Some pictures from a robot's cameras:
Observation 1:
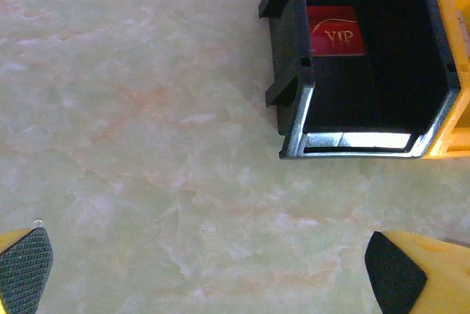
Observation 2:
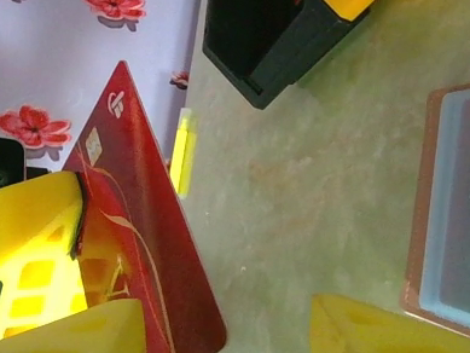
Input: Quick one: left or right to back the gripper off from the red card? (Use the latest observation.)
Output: right
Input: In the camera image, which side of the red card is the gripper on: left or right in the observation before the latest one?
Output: left
